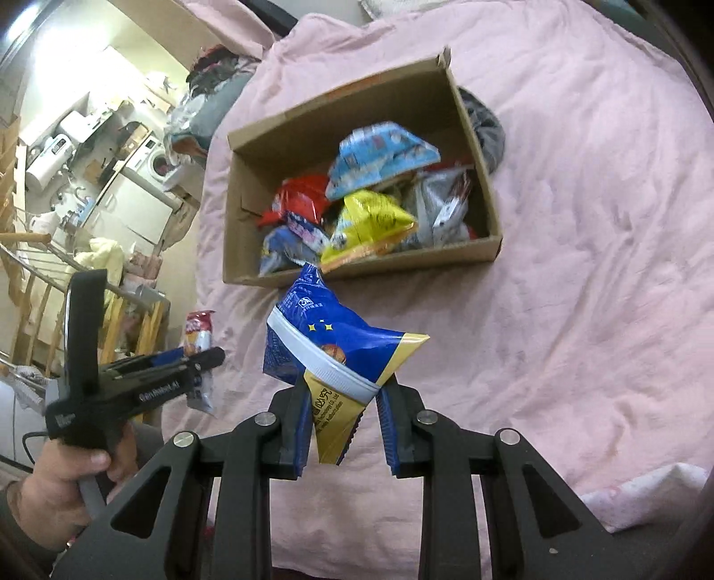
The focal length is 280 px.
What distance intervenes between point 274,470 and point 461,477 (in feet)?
0.164

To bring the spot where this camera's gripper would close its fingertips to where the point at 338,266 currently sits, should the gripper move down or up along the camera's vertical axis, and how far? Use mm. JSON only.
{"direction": "up", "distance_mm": 61}

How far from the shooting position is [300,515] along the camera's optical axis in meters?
0.203

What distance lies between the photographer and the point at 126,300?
1.250m

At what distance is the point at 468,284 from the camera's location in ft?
0.791

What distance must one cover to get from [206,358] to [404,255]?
0.186 m

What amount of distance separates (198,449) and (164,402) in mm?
114

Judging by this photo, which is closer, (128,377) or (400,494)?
(128,377)

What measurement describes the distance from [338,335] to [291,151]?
0.308m

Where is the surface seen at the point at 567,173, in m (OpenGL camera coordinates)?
(0.255, 0.142, -0.216)

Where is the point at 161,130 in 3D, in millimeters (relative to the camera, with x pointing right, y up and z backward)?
(-1963, 1779, -2041)

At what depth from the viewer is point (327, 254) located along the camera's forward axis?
0.223m

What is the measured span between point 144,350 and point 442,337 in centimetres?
156.2

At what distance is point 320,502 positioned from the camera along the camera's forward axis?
20.5cm

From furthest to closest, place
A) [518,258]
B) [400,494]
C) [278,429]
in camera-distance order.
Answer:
1. [518,258]
2. [400,494]
3. [278,429]

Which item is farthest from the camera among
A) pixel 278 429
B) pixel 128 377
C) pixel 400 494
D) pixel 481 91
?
pixel 481 91

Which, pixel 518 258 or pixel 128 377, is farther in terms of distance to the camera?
pixel 518 258

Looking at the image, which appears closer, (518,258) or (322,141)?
(518,258)

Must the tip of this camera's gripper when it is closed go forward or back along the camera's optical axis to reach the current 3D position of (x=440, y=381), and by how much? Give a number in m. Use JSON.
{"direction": "forward", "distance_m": 0.088}

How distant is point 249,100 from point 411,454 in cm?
78.1

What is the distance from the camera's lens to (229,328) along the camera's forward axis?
1.223 ft

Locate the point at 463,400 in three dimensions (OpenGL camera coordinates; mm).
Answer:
(96, -85, -200)

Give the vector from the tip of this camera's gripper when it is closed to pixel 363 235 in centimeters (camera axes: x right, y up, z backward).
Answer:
(1.3, 8.7, -9.2)

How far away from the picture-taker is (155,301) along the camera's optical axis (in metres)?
1.406

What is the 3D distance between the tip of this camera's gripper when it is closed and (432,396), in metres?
0.122

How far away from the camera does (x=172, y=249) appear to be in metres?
2.000

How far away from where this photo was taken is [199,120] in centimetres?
49.1
